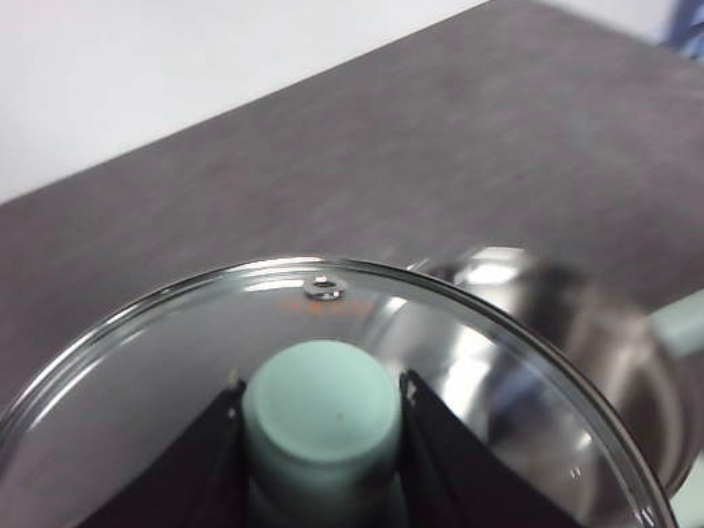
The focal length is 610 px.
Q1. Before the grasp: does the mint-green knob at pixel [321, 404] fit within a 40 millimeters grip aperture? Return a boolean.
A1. True

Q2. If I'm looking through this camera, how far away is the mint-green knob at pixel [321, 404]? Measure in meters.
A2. 0.107 meters.

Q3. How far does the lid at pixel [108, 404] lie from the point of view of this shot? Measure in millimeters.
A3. 159 millimeters.

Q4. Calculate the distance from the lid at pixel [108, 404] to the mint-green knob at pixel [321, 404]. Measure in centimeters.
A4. 7.7 centimeters.

